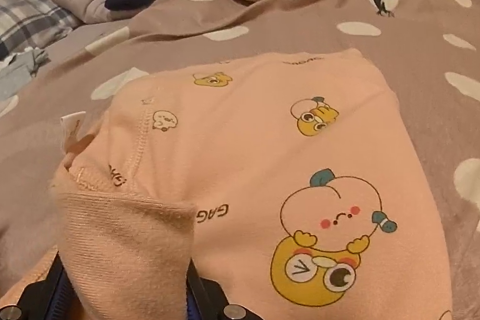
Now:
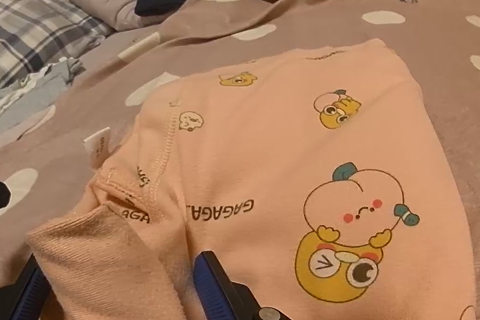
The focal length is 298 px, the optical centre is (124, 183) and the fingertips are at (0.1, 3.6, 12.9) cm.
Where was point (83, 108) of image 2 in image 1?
[47, 101]
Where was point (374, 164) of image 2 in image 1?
[352, 171]
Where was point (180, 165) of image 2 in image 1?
[153, 167]
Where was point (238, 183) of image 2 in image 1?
[212, 187]
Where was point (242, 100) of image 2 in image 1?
[217, 102]
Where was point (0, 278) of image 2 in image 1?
out of view
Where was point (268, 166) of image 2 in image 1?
[246, 172]
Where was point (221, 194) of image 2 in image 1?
[195, 198]
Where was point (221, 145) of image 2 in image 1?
[196, 147]
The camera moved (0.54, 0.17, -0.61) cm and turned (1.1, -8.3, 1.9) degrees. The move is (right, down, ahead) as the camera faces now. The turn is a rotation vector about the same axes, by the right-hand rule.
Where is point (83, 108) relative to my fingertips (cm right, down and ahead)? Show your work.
Same point in image 1: (47, 101)
Lens distortion: small
With the camera's turn undone = (47, 101) rotated by (-1.1, 8.3, -1.9) degrees = (89, 111)
Shift in x = 89 - 83 = 6 px, too small to triangulate
Estimated depth ≈ 33.9 cm
Right of the camera ≈ -4.9 cm
Down from the camera ≈ -8.8 cm
From the fingertips = (right, down, depth) - fingertips = (-4.9, -8.8, 33.9) - (0.1, 3.6, 12.9) = (-5.0, -12.4, 21.0) cm
Is that point where the fingertips would close? no
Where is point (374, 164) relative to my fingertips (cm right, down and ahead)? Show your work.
Same point in image 1: (352, 171)
Lens distortion: too large to triangulate
Estimated depth ≈ 8.5 cm
Right of the camera ≈ 9.6 cm
Down from the camera ≈ -0.8 cm
From the fingertips = (right, down, depth) - fingertips = (9.6, -0.8, 8.5) - (0.1, 3.6, 12.9) = (9.5, -4.4, -4.4) cm
Is that point where the fingertips would close? no
